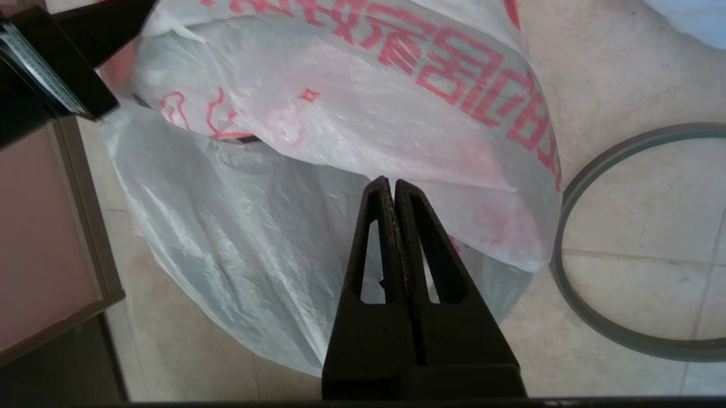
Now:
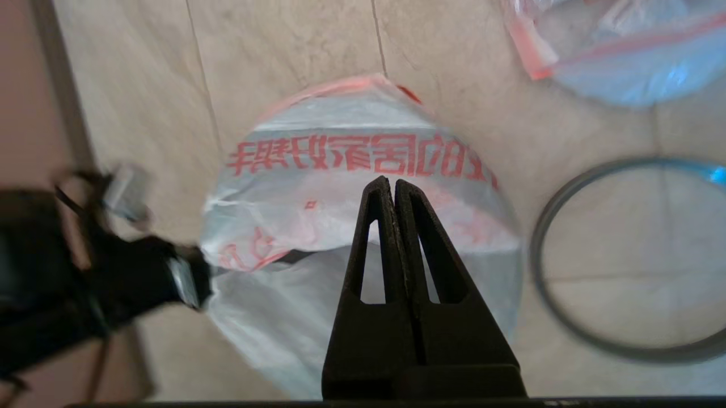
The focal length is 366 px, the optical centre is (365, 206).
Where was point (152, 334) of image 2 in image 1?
[116, 241]
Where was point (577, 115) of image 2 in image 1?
[658, 58]
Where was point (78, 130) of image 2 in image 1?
out of view
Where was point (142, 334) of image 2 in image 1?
[105, 239]
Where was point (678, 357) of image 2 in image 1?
[684, 353]
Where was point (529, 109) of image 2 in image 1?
[599, 40]
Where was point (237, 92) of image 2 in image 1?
out of view
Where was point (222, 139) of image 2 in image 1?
hidden
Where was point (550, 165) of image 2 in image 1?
[605, 118]
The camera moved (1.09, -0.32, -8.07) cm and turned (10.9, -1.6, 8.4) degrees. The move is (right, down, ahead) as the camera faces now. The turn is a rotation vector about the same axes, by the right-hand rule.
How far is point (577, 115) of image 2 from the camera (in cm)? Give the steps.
Same point in image 1: (658, 58)
Lens distortion: small
Corrected for the turn = (658, 58) rotated by (-10.9, 1.6, -8.4) degrees = (636, 93)
Parallax in x = 636 - 577 = 59 px
Pixels from centre = 636 - 365 = 271 px
Depth = (focal length * move right - pixels from centre * move ahead) / parallax = (366 * 1.09 - 271 * (-8.07)) / 59 = (398.94 - (-2186.97)) / 59 = 2585.91 / 59 = 43.8 cm
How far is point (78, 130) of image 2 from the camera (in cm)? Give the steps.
Same point in image 1: out of view, so can't triangulate
Depth ≈ 69.3 cm
